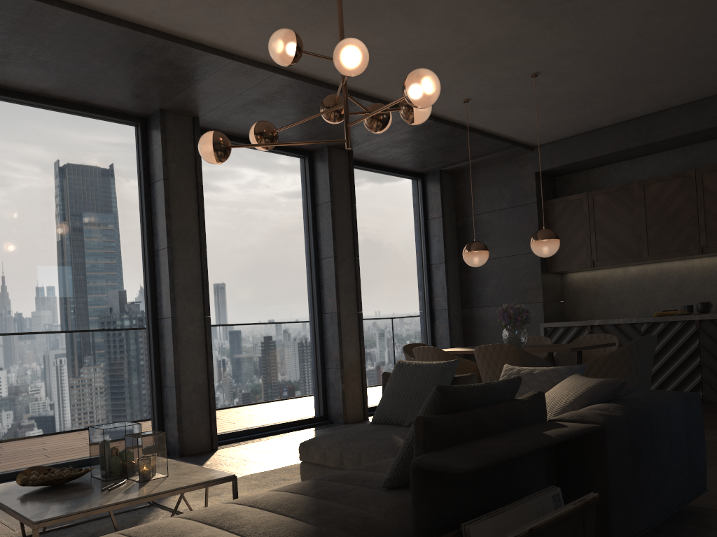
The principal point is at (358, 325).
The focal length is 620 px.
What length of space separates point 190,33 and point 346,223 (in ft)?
9.77

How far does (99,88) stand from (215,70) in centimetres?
97

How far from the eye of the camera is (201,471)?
10.4ft

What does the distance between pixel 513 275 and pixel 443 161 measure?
5.39 ft

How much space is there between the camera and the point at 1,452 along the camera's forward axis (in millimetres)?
4627

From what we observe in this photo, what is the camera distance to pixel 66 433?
4.96 meters

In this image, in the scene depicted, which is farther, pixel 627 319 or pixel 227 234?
pixel 627 319

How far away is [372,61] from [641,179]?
379cm

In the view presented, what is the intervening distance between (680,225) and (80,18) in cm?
569

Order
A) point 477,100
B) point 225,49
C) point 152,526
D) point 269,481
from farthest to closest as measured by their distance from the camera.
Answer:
point 477,100 → point 225,49 → point 269,481 → point 152,526

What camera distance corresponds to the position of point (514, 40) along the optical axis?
4549mm

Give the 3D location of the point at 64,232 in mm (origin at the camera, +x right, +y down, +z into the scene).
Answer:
(-2388, -752, 5015)

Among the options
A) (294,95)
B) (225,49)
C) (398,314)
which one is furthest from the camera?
(398,314)

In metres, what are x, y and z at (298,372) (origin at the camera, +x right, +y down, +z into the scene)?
(-0.64, 0.51, 6.61)

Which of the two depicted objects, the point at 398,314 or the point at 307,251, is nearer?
the point at 307,251

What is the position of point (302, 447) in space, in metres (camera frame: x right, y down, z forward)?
(-0.34, 0.75, 3.78)

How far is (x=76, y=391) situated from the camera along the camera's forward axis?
16.5 ft

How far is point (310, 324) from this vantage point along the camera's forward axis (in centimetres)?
675

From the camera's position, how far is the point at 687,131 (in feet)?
20.1

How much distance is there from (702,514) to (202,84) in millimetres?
4459

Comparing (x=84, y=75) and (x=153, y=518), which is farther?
(x=84, y=75)

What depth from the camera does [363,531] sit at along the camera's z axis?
1967 mm

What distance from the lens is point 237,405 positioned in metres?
6.06
